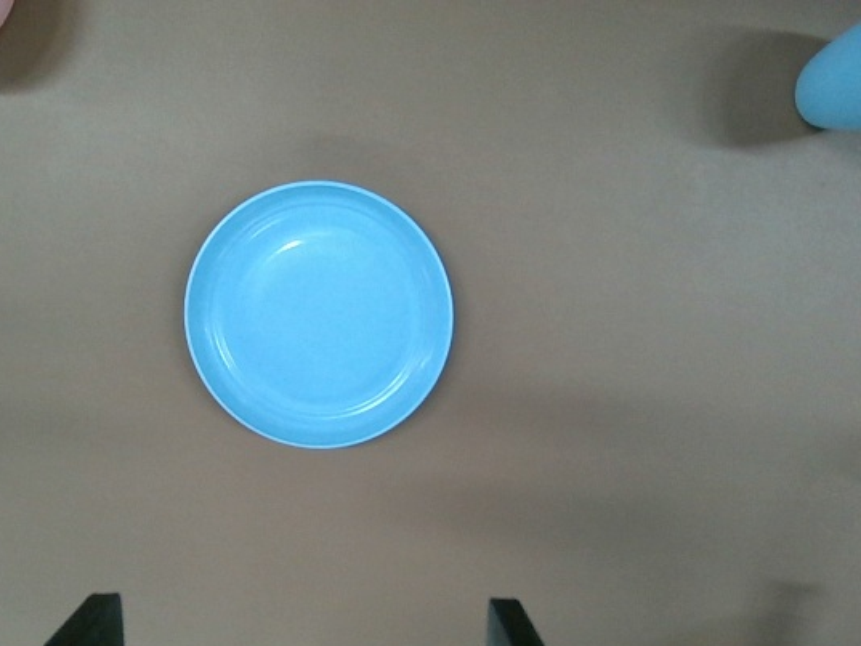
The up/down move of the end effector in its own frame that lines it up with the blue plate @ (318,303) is 8.7 centimeters up.
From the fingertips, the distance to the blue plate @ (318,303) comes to 33.3 centimeters.
